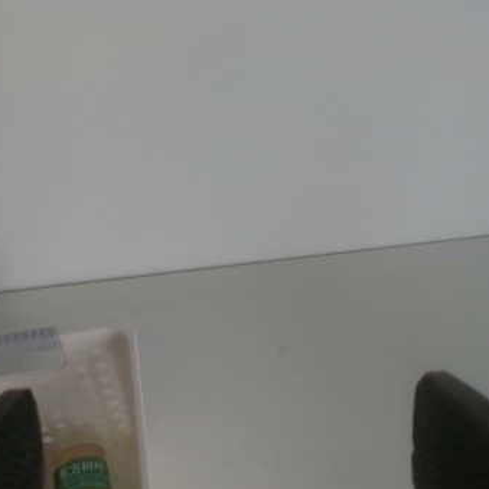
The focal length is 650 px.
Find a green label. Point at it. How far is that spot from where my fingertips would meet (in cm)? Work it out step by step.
Where the fingertips would meet: pixel (232, 430), depth ≈ 11.9 cm
Green label: pixel (81, 476), depth ≈ 48.8 cm
Forward = object depth - fingertip depth = 48.8 - 11.9 = 36.9 cm
Right of the fingertips ≈ -10.0 cm
Down from the fingertips ≈ 13.1 cm
Distance = √(forward² + right² + down²) = √(36.9² + (-10.0)² + 13.1²) = 40.4 cm
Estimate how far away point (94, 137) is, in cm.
58.0
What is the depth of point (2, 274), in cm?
69.8
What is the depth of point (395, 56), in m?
0.543
